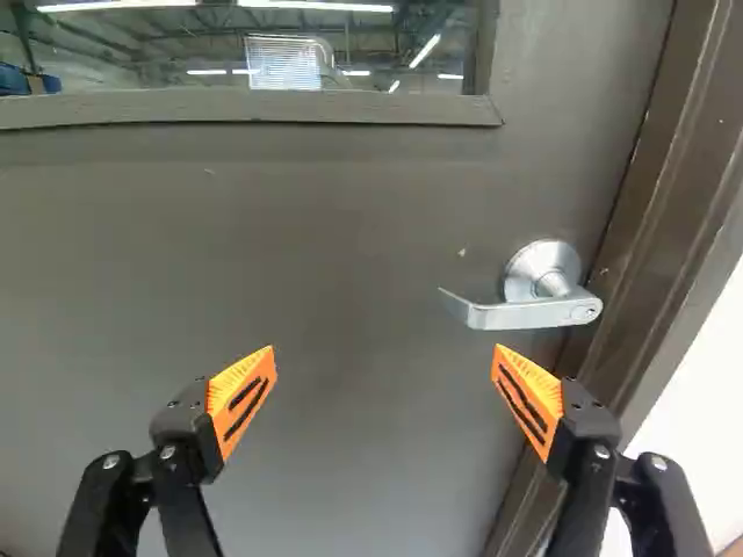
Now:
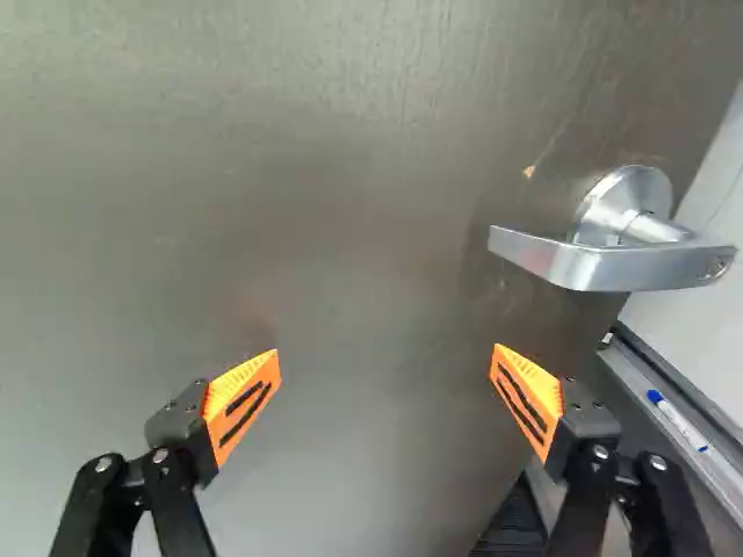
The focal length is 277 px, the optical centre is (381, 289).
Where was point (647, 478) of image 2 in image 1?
on the gripper
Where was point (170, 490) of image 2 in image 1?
on the gripper
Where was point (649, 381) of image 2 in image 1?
hidden
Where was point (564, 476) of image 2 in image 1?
on the gripper
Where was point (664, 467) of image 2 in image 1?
on the gripper
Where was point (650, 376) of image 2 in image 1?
hidden
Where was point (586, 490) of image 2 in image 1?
on the gripper
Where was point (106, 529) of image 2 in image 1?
on the gripper
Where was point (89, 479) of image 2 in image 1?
on the gripper
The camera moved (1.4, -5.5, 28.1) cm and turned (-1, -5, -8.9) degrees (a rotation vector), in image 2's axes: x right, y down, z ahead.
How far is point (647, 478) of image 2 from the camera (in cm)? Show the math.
In image 1: it moves with the camera, so can't triangulate
Depth ≈ 9.3 cm
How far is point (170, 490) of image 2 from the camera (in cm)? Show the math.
In image 1: it moves with the camera, so can't triangulate
Depth ≈ 9.2 cm
